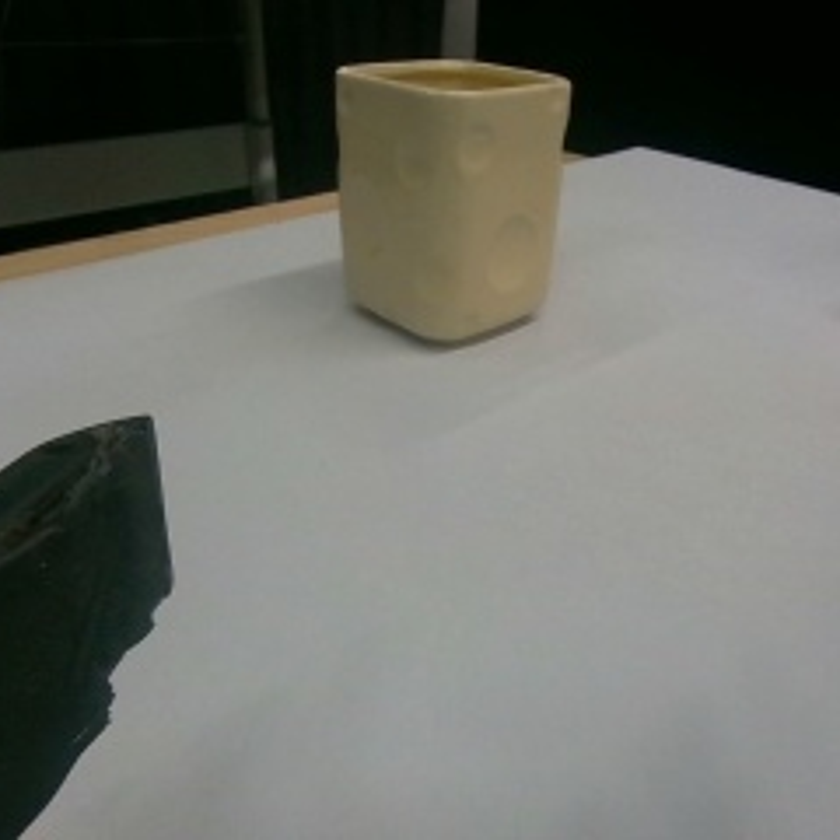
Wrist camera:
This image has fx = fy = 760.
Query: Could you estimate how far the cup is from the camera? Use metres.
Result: 0.292 meters
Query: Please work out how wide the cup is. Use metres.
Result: 0.098 meters
